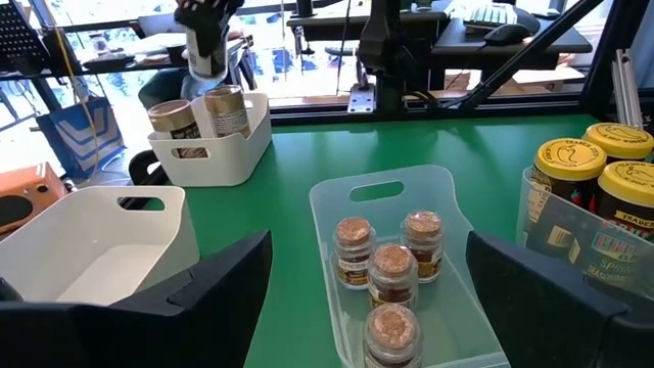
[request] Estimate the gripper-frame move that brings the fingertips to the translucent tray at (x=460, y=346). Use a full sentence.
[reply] My fingers reach the translucent tray at (x=460, y=346) once I move 9.4 centimetres to the right, 15.3 centimetres down and 10.8 centimetres forward.
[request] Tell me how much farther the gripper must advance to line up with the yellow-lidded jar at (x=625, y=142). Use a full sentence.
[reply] In the pointing direction, the distance still to close between the jaws and the yellow-lidded jar at (x=625, y=142) is 18.0 centimetres.
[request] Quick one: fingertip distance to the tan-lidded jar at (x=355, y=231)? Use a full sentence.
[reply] Distance from the claw tips to the tan-lidded jar at (x=355, y=231) is estimated at 18.0 centimetres.
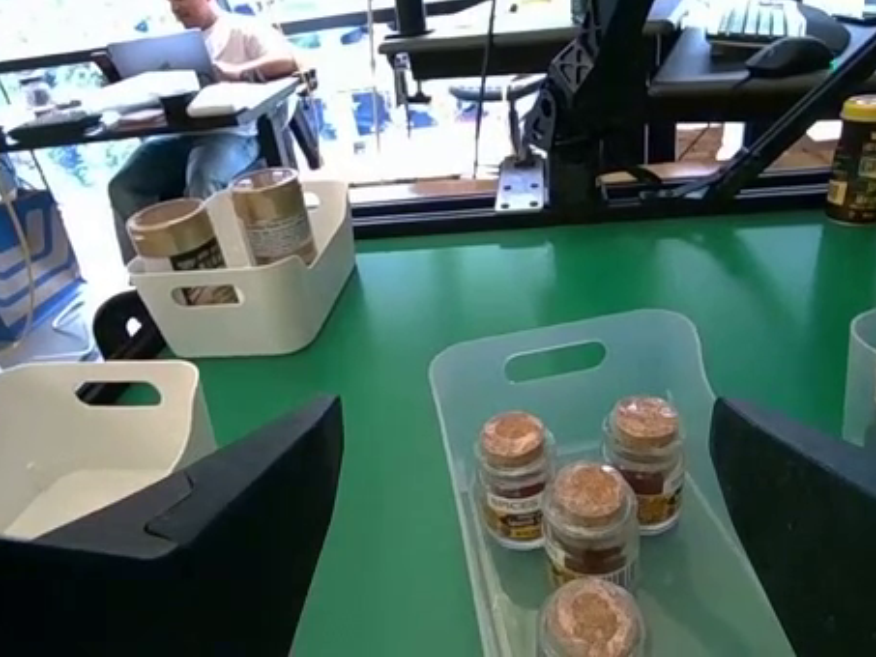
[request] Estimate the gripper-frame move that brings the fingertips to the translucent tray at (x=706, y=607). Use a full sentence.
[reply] My fingers reach the translucent tray at (x=706, y=607) once I move 10.3 centimetres to the right, 16.2 centimetres down and 12.0 centimetres forward.
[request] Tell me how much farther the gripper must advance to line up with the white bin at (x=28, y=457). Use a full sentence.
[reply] In the pointing direction, the distance still to close between the jaws and the white bin at (x=28, y=457) is 22.6 centimetres.
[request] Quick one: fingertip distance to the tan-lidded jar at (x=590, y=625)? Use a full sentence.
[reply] Distance from the claw tips to the tan-lidded jar at (x=590, y=625) is estimated at 15.6 centimetres.
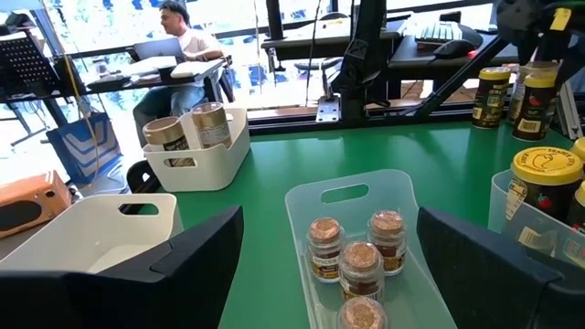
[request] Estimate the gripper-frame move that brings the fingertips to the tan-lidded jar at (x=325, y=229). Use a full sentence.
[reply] My fingers reach the tan-lidded jar at (x=325, y=229) once I move 1.9 centimetres to the right, 10.0 centimetres down and 15.4 centimetres forward.
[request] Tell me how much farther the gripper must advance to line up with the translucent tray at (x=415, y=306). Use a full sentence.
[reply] In the pointing direction, the distance still to close between the jaws and the translucent tray at (x=415, y=306) is 12.3 centimetres.
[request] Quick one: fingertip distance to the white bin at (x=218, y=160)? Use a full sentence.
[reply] Distance from the claw tips to the white bin at (x=218, y=160) is estimated at 38.5 centimetres.
